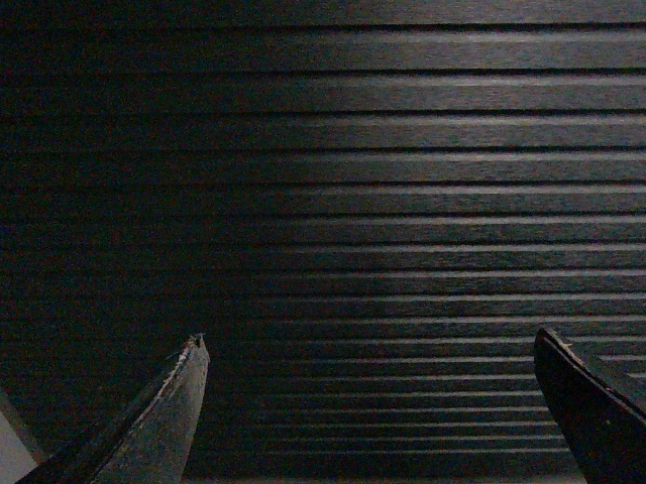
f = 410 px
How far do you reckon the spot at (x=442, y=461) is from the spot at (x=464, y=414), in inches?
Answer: ~2.7 in
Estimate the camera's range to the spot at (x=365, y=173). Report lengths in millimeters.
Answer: ~254 mm
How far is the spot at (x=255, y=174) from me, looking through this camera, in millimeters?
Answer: ~253 mm
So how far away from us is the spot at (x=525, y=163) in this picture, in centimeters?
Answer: ~25.2 cm
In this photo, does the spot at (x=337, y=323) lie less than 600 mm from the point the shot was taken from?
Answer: yep
